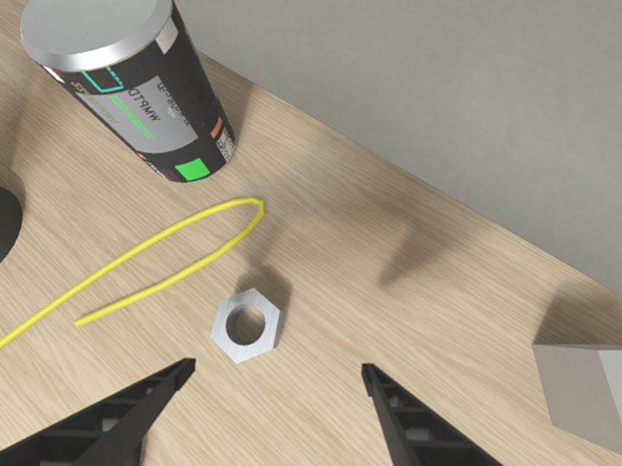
lens-to-pixel x=427, y=38 distance (mm): 1483
the cube at x=584, y=390 z distance from camera (mm): 138
pixel x=472, y=381 distance to camera (mm): 167
depth at the nut at x=229, y=320 (mm): 170
more distant: pixel x=376, y=12 or the can at x=135, y=78: pixel x=376, y=12
spatial distance pixel x=492, y=196 to the nut at x=229, y=320 (mm): 1314
pixel x=180, y=393 camera depth (mm): 171
true distance the can at x=135, y=78 to pixel x=472, y=381 (mm): 253
